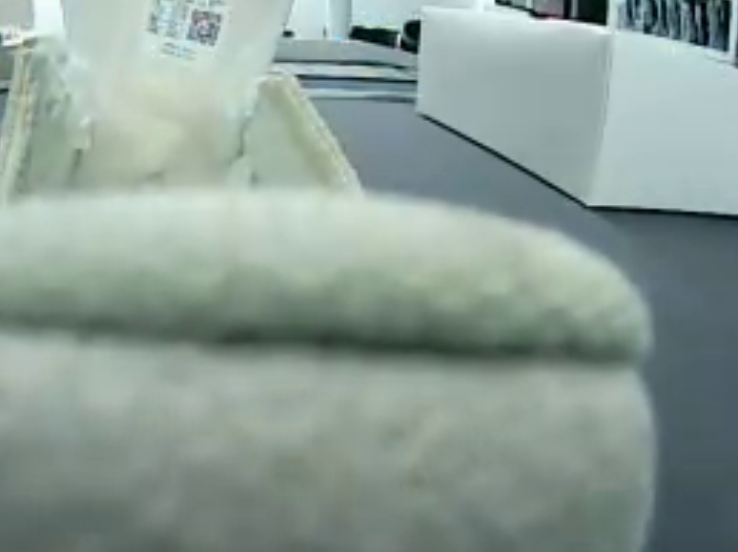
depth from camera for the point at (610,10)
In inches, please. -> 142.8 in
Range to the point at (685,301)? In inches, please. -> 12.9 in
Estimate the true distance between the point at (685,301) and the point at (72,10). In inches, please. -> 13.4 in
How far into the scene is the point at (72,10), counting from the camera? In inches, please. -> 4.9 in
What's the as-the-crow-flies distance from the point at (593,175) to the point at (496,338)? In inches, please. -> 17.9 in
